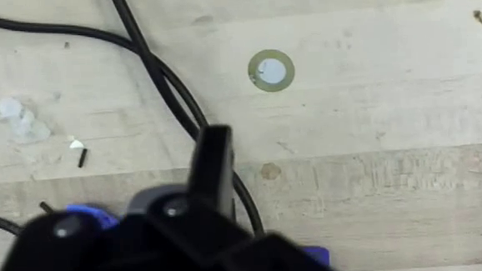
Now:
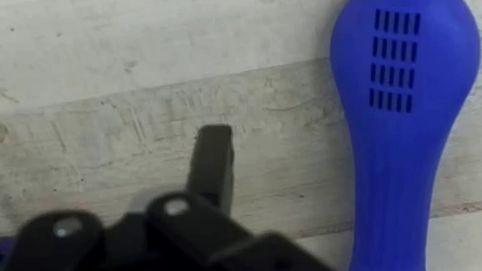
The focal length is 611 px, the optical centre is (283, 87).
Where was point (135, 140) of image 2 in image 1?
[370, 185]
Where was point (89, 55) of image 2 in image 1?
[353, 126]
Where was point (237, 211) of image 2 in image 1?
[432, 241]
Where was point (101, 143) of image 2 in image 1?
[345, 185]
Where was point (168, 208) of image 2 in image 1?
on the gripper
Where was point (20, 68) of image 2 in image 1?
[301, 131]
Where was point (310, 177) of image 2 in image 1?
out of view
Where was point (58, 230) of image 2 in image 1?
on the gripper
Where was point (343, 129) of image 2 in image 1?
out of view
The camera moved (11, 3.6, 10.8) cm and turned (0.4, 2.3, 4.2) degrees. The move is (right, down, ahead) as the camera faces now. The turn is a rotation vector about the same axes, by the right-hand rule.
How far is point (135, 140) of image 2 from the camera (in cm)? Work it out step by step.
Match in image 1: (370, 185)
Lens distortion: small
Without the rotation = (370, 185) rotated by (-0.4, -2.3, -4.2) degrees = (352, 183)
Parallax in x = 352 − 135 = 217 px
Pixels from centre = 352 − 283 = 69 px
Depth = (focal length × move right − pixels from centre × move ahead) / parallax = (611 × 11 − 69 × 10.8) / 217 = (6721 − 745.2) / 217 = 5975.8 / 217 = 27.5 cm
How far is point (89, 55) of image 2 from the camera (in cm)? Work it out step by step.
Match in image 1: (353, 126)
Lens distortion: small
Without the rotation = (353, 126) rotated by (-0.4, -2.3, -4.2) degrees = (331, 126)
Parallax in x = 331 − 89 = 242 px
Pixels from centre = 331 − 283 = 48 px
Depth = (focal length × move right − pixels from centre × move ahead) / parallax = (611 × 11 − 48 × 10.8) / 242 = (6721 − 518.4) / 242 = 6202.6 / 242 = 25.6 cm
